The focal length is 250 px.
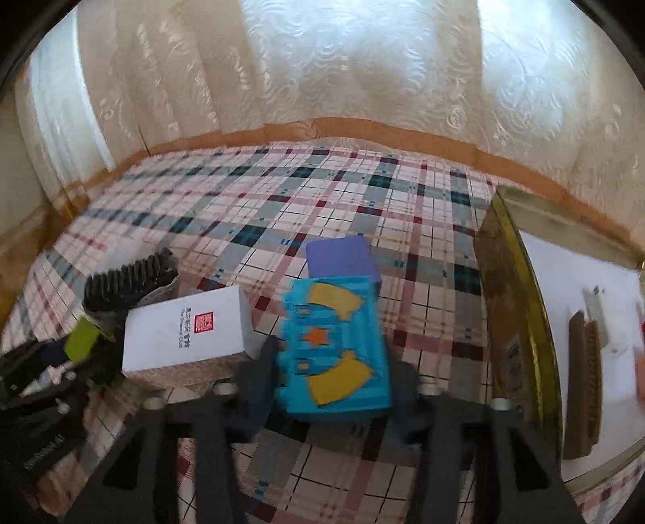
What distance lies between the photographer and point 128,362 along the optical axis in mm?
95

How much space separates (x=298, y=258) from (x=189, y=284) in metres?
0.082

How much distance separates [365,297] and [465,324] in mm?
73

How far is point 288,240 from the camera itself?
0.183 meters

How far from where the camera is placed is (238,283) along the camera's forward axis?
0.521 ft

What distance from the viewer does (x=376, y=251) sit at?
0.172 metres

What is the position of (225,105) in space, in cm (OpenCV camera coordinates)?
(-14.6, -25.4, 27.7)

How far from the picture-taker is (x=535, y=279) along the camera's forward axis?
8.5 cm

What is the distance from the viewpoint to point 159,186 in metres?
0.277

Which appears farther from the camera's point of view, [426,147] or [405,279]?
[426,147]

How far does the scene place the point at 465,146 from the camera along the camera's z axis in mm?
237

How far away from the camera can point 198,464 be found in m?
0.042

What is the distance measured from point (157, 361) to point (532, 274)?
187mm

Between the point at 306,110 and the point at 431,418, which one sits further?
the point at 306,110

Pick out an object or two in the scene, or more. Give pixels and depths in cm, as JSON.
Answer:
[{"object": "blue toy block", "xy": [335, 347], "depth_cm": 9.6}, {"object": "tray", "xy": [520, 306], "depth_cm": 9.3}]

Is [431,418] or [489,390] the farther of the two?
[489,390]

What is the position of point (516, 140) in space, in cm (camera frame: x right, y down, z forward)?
(23.0, -16.6, 19.6)

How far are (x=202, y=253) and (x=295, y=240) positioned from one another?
76mm
